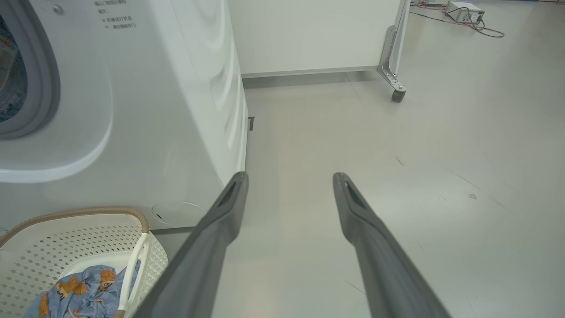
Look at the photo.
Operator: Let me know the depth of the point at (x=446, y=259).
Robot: The depth of the point at (x=446, y=259) is 42.8 cm.
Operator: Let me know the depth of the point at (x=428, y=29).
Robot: The depth of the point at (x=428, y=29) is 147.5 cm.
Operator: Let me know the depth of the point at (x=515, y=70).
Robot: The depth of the point at (x=515, y=70) is 100.9 cm.
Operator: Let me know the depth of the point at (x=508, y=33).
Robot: The depth of the point at (x=508, y=33) is 140.3 cm.
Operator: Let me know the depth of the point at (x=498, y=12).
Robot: The depth of the point at (x=498, y=12) is 180.7 cm.
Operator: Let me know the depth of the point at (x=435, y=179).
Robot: The depth of the point at (x=435, y=179) is 57.2 cm.
